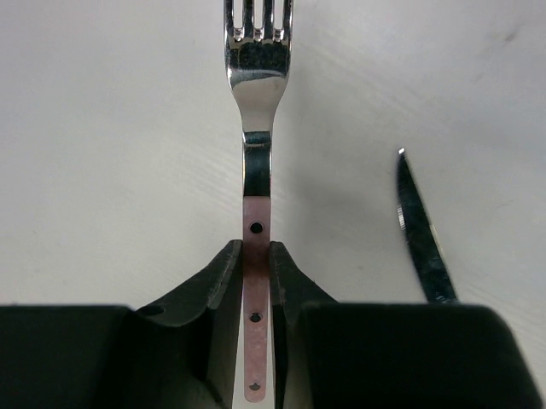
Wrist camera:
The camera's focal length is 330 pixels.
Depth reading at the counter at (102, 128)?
The distance between the lens and the counter at (102, 128) is 212 millimeters.
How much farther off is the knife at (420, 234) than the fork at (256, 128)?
The depth offset of the knife at (420, 234) relative to the fork at (256, 128) is 70 millimeters.
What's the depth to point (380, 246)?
The distance between the lens and point (380, 246) is 204 millimeters.
